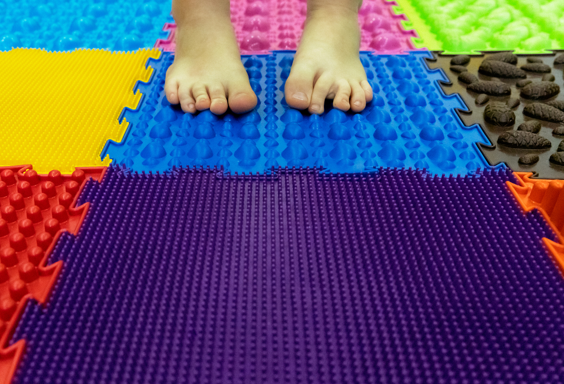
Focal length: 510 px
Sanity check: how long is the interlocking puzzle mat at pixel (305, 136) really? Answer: Somewhere around 0.250 m.
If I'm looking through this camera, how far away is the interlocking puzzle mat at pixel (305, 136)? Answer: It's 0.342 m away.
